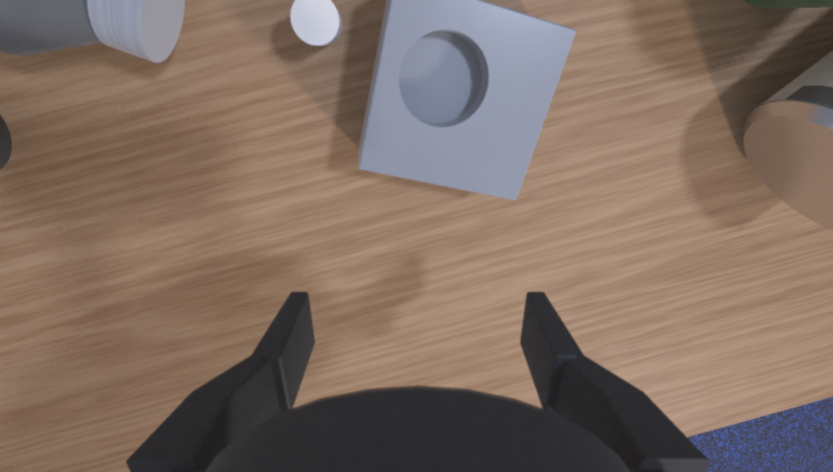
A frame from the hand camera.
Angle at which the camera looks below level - 64 deg
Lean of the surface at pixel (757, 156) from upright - 0 deg
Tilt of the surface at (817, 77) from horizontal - 79 deg
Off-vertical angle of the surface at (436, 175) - 90 deg
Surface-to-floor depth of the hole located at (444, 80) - 9 millimeters
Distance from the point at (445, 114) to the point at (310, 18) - 55 millimeters
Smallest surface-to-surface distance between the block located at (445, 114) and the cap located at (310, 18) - 15 millimeters
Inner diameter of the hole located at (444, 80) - 31 millimeters
